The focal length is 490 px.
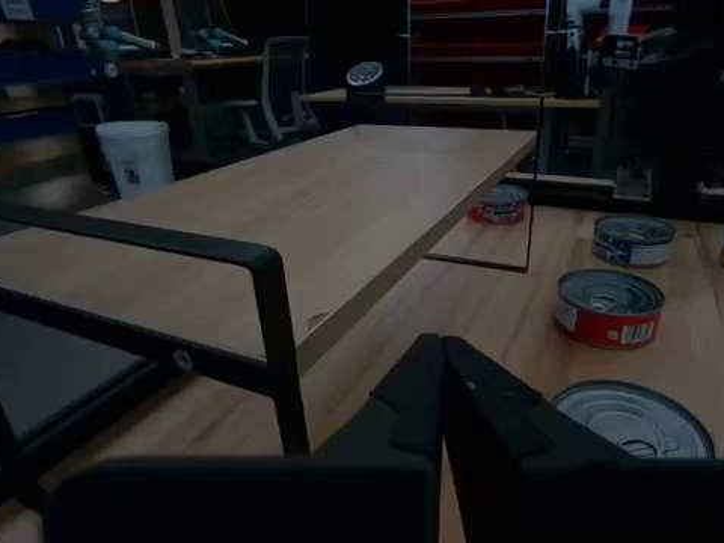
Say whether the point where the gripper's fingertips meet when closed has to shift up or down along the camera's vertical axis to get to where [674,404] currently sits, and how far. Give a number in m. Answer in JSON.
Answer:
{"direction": "down", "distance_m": 0.056}

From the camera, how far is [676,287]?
45.0 cm

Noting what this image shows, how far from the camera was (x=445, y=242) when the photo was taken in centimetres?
59.1

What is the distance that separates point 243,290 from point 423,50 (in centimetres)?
409.6

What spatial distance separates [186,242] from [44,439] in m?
0.251

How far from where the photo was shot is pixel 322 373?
370 mm

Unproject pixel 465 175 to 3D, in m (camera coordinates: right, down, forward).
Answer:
(0.071, -0.065, 0.329)

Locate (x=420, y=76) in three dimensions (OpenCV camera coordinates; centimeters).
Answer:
(47.8, -158.7, 394.7)

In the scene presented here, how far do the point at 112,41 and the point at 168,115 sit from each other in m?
0.707

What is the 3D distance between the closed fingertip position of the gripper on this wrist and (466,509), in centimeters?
3.3

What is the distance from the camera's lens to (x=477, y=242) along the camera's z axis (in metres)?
0.585

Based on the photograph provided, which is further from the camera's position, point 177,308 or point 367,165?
point 367,165

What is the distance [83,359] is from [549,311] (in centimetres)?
39.0

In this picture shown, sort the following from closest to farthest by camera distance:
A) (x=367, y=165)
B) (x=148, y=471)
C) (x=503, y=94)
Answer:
(x=148, y=471) < (x=367, y=165) < (x=503, y=94)

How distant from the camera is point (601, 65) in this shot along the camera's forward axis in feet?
1.763

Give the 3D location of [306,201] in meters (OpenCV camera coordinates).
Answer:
(-0.033, -0.042, 0.301)

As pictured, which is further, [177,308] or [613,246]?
[613,246]

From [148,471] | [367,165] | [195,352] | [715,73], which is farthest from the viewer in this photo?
[715,73]

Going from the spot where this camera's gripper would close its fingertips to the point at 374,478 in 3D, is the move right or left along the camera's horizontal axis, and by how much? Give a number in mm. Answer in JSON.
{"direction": "left", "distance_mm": 18}

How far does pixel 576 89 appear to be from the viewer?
8.679 ft

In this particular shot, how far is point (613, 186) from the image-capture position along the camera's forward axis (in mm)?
705

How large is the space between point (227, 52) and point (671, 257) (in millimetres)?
4301

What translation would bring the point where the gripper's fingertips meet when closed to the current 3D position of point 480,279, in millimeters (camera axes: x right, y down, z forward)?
(102, -12, 383)

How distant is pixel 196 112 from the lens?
11.181 feet

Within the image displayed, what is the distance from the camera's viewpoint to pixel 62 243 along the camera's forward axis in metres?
0.249

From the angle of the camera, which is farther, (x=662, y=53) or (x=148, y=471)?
(x=662, y=53)

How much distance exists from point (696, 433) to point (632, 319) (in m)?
0.128
